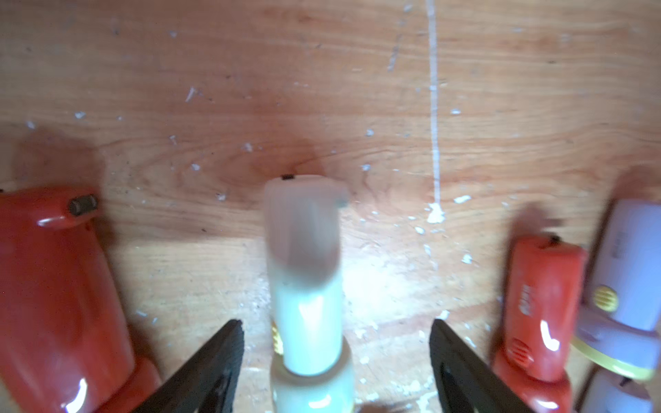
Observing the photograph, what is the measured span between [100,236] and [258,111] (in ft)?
0.310

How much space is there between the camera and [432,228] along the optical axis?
0.504 ft

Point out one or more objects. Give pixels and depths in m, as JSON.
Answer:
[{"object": "pale green flashlight", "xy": [303, 322], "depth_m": 0.105}]

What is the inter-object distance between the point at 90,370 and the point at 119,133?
93 mm

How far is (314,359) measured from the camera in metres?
0.110

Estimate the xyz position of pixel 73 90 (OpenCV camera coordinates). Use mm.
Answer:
(-110, -43, 97)

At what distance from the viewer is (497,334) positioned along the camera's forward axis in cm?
19.2

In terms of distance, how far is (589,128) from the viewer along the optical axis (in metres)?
0.166

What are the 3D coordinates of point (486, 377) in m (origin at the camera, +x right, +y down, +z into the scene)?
(0.043, 0.047, 0.065)

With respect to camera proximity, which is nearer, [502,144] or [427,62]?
[427,62]

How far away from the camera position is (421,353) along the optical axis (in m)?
0.176

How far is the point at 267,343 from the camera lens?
0.143 metres

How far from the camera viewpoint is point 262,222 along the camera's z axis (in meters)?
0.127

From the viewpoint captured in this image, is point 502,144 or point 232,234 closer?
point 232,234

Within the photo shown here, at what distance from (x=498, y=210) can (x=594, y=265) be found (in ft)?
0.379

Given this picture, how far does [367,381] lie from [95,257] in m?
0.177

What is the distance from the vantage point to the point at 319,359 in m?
0.111

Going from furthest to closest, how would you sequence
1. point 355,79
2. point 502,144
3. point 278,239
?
1. point 502,144
2. point 355,79
3. point 278,239
